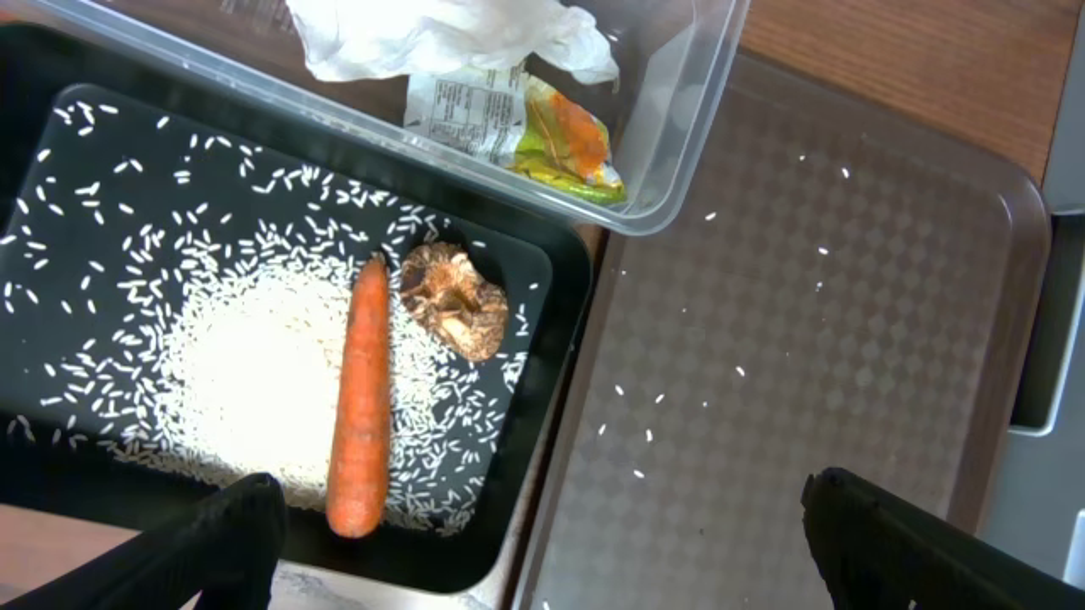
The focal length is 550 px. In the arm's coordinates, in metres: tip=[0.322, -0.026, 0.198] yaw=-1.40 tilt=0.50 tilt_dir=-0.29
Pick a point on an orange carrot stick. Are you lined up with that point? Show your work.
Orange carrot stick: pixel (355, 399)
Spot straight below the gripper: (452, 362)
Error right in the image ≈ -0.048 m
Error up in the image ≈ -0.014 m
Image right, in the arm's axes = (cos(yaw), sin(yaw)) = (cos(-1.40), sin(-1.40)) = (0.170, -0.985)
Image up, in the arm's axes = (-sin(yaw), cos(yaw)) = (0.985, 0.170)
Move = error right × image right + error up × image up = -0.048 × (0.170, -0.985) + (-0.014) × (0.985, 0.170) = (-0.022, 0.045) m
New position = tip + move = (0.322, -0.026) + (-0.022, 0.045) = (0.300, 0.019) m
Distance to move = √((-0.022)² + 0.045²) = 0.050 m
Lined up (within 0.02 m)? 0.050 ≥ 0.02, so no
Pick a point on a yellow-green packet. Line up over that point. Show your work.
Yellow-green packet: pixel (546, 131)
Spot straight below the gripper: (452, 362)
Error right in the image ≈ 0.038 m
Error up in the image ≈ 0.113 m
Image right, in the arm's axes = (cos(yaw), sin(yaw)) = (cos(-1.40), sin(-1.40)) = (0.170, -0.985)
Image up, in the arm's axes = (-sin(yaw), cos(yaw)) = (0.985, 0.170)
Move = error right × image right + error up × image up = 0.038 × (0.170, -0.985) + 0.113 × (0.985, 0.170) = (0.118, -0.018) m
New position = tip + move = (0.322, -0.026) + (0.118, -0.018) = (0.440, -0.044) m
Distance to move = √(0.118² + (-0.018)²) = 0.119 m
Lined up before moving (within 0.02 m)? 0.119 ≥ 0.02, so no
